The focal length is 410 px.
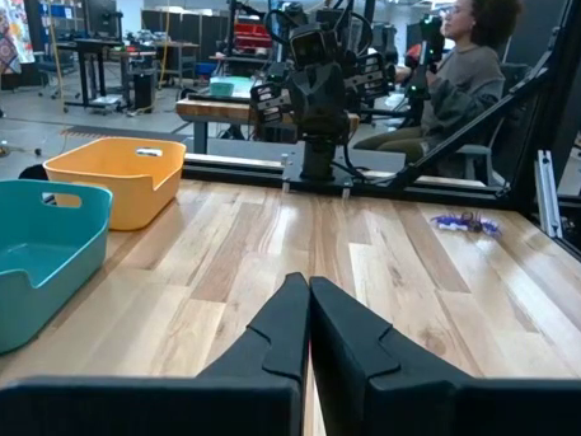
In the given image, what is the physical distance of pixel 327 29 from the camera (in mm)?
567

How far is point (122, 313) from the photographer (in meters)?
0.374

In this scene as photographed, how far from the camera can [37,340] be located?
12.93 inches

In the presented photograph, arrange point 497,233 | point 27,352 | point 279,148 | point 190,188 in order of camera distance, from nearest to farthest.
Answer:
point 27,352
point 497,233
point 190,188
point 279,148

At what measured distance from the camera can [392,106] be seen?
1.945 meters

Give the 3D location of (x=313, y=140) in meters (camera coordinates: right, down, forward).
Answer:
(0.039, -0.136, 0.727)

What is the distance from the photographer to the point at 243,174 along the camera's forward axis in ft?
2.487

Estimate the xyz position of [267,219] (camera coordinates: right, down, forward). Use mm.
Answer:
(-35, 2, 615)

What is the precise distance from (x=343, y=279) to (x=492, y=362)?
0.556 ft

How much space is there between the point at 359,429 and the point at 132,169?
686 millimetres

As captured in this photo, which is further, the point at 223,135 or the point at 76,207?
the point at 223,135

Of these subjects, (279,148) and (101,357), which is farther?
(279,148)

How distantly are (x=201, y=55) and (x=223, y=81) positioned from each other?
3.185 meters

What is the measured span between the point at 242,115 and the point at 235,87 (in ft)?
1.222

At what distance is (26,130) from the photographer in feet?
14.330

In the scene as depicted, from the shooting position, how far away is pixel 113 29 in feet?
15.418

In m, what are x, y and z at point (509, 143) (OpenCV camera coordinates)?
(0.405, -0.139, 0.777)

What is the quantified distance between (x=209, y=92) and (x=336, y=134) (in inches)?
55.18

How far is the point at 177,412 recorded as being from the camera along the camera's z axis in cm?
3.3

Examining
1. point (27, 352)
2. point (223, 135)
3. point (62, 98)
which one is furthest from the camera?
point (62, 98)

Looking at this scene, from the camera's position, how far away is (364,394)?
0.209 ft

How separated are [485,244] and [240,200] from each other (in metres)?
0.375

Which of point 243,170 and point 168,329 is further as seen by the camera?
point 243,170
